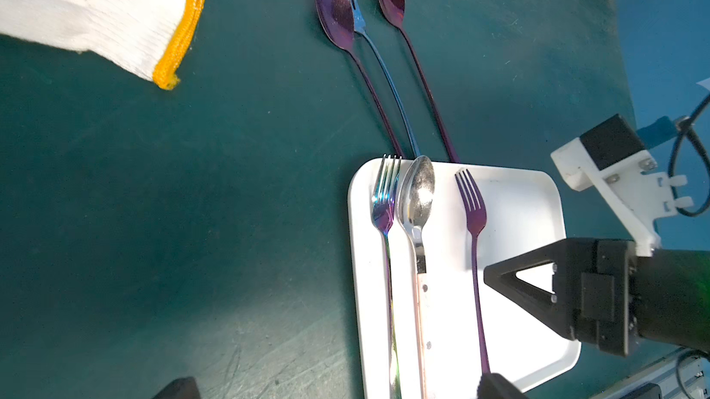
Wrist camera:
The TCP must translate sideways to align with the white tray located at (x=529, y=354), by 206 mm right.
The silver spoon located at (x=414, y=198) lies ahead of the gripper tips, along the gripper axis, by 161 mm.
The fingertips would come level with the white tray located at (x=529, y=354) after a forward move of 150 mm.
The left/right gap between the gripper fingers and the purple fork located at (x=469, y=191) measures 132 mm right.
Aligning the TCP with the silver spoon located at (x=414, y=198) requires a shift to the right.
